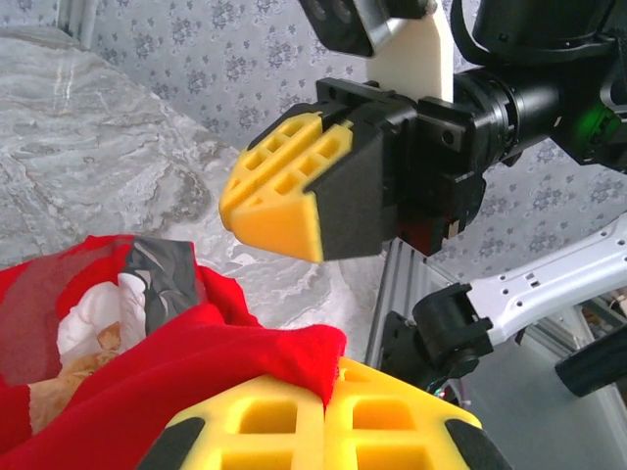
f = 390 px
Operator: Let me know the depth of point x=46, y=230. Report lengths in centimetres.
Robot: 39.0
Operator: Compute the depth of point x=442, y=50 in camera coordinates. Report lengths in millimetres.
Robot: 155
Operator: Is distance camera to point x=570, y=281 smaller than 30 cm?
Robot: nope
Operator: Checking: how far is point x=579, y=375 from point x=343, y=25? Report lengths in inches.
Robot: 31.0
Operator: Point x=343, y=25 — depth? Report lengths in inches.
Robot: 6.2
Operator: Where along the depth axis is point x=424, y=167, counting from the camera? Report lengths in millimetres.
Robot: 168
